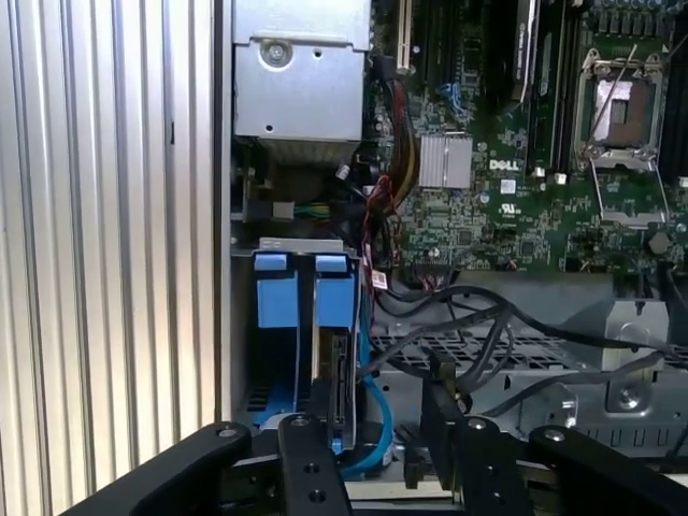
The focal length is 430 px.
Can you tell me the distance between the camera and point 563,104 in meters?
0.351

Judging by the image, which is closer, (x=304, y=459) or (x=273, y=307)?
(x=304, y=459)

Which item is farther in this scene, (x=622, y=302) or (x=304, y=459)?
(x=622, y=302)

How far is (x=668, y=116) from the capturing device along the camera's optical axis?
0.373 m

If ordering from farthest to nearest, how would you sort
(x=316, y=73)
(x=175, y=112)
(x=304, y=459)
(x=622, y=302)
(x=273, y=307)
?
(x=175, y=112) > (x=622, y=302) > (x=273, y=307) > (x=316, y=73) > (x=304, y=459)

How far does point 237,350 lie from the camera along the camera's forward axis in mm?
259

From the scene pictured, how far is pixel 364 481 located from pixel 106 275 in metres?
0.277

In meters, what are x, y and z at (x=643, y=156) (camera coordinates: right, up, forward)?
(0.266, 0.095, 0.373)

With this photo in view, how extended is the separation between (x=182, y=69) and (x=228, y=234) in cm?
22.5

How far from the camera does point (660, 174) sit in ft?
1.245

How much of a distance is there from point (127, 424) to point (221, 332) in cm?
24.2

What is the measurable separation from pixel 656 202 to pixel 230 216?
385 mm

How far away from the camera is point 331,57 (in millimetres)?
207

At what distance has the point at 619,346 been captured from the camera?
0.303 meters

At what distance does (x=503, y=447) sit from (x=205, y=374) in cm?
33.1

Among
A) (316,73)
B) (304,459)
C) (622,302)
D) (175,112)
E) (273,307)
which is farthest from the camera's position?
(175,112)

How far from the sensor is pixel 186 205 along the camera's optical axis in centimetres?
36.7

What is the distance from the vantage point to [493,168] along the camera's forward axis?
36.7 cm

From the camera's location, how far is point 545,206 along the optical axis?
37.7 cm

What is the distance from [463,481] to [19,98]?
426 millimetres

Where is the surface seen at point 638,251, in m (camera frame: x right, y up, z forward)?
(0.273, 0.012, 0.390)

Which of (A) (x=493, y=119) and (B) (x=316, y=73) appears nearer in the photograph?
(B) (x=316, y=73)

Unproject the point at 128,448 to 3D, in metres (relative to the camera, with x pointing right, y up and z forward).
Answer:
(-0.196, -0.168, 0.384)
